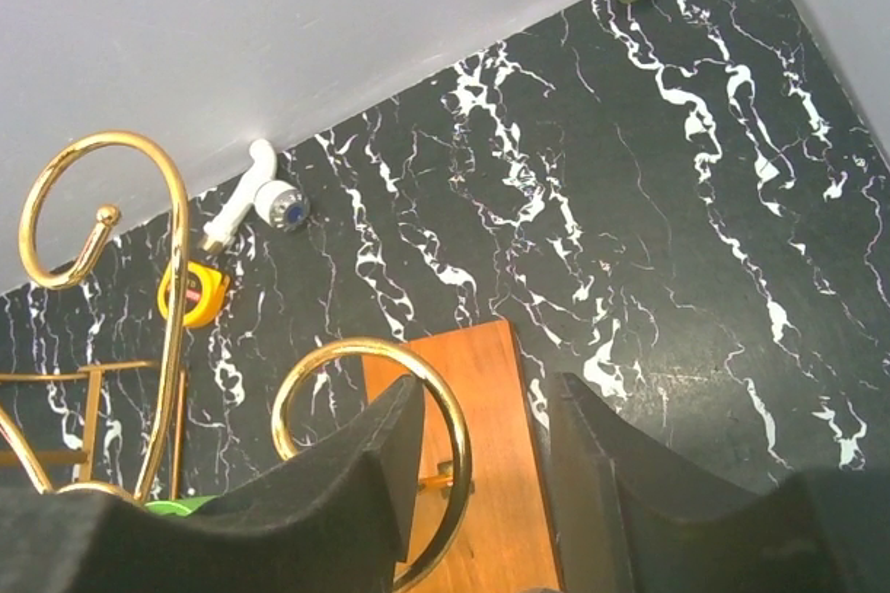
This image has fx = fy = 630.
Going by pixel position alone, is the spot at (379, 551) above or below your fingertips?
below
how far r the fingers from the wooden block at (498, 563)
332 mm
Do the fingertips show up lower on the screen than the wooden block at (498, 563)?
no
